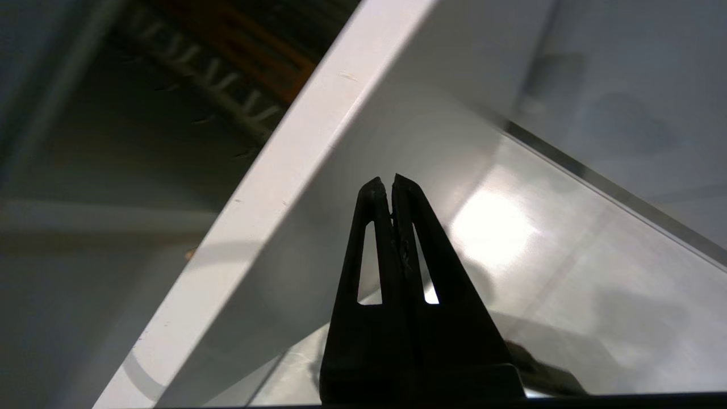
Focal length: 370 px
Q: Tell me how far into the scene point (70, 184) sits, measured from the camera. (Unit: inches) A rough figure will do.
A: The depth is 8 inches.
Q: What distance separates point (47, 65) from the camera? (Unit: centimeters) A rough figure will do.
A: Estimated at 16 centimeters.
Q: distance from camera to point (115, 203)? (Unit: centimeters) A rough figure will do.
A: The camera is 24 centimeters from point (115, 203).
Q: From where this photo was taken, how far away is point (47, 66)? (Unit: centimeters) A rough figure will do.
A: Close to 16 centimeters.
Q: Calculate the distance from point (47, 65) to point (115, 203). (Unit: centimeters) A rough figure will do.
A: About 11 centimeters.
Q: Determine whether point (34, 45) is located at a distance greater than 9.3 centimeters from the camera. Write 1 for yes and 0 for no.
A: 1
